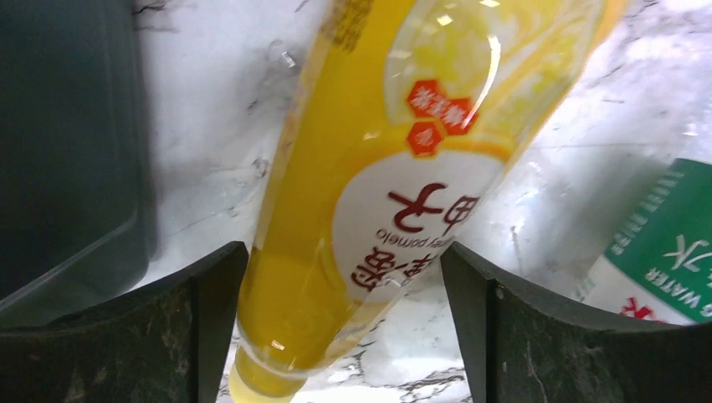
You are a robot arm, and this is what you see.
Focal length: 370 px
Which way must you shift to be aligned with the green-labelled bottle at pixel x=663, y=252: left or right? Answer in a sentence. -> Relative to my fingers, the green-labelled bottle at pixel x=663, y=252 is on my right.
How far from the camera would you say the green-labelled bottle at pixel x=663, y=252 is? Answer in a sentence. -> The green-labelled bottle at pixel x=663, y=252 lies at roughly 0.102 meters from the camera.
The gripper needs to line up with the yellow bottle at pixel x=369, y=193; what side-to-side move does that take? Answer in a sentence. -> The TCP must translate sideways to align with the yellow bottle at pixel x=369, y=193, by 0.009 meters right.
